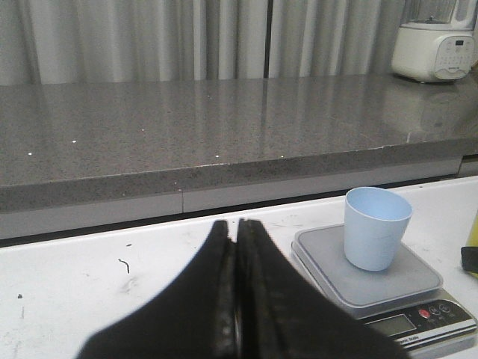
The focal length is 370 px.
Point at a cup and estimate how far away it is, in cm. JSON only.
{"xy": [377, 235], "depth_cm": 41.8}
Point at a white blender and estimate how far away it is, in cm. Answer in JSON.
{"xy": [437, 45], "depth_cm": 111.4}
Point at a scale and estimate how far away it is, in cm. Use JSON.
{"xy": [388, 288], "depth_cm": 42.9}
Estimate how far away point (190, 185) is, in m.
0.588
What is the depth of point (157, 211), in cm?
59.7
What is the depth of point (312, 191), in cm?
68.1
